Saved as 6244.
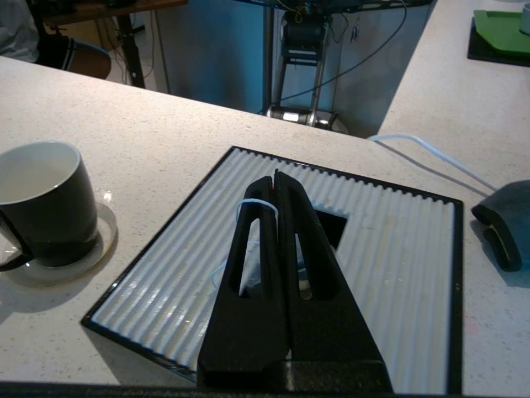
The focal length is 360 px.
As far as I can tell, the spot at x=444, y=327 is 5.1 inches from the camera.
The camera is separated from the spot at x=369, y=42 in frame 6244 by 56.2 inches.
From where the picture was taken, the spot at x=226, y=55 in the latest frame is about 67.0 inches away.
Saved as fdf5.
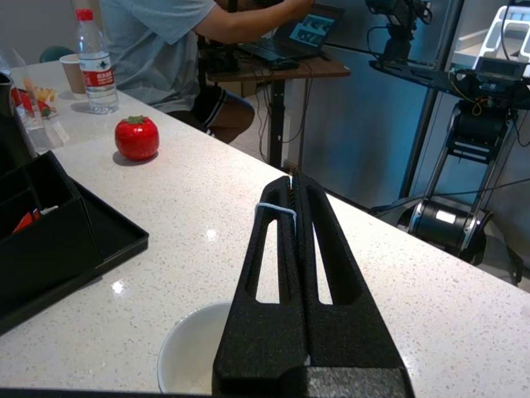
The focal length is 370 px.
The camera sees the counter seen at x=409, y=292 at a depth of 16.1 inches.
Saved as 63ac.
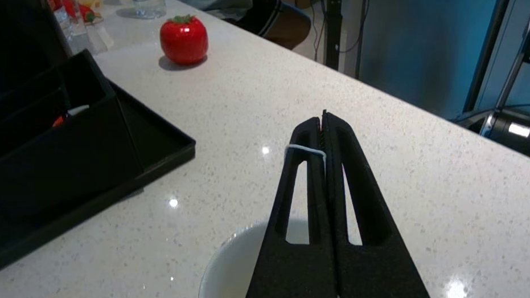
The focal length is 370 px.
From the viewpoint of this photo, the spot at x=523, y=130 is 37.4 inches away.
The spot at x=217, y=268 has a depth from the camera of 7.9 inches.
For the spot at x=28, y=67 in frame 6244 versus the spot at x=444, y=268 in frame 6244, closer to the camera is the spot at x=444, y=268 in frame 6244.
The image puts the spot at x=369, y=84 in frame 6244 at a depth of 60.3 inches.
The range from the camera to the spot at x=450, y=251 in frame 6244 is 6.2 inches.
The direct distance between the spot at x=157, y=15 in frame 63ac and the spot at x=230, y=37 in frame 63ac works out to 8.4 inches.
